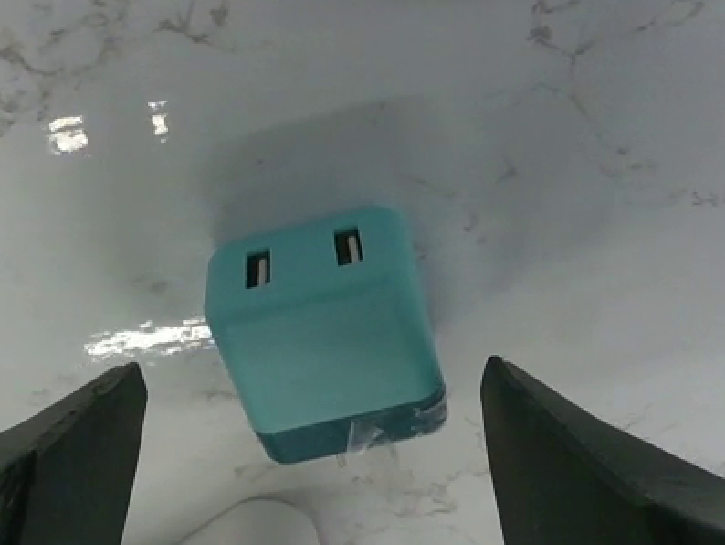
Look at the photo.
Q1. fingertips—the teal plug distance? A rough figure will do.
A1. 0.02 m

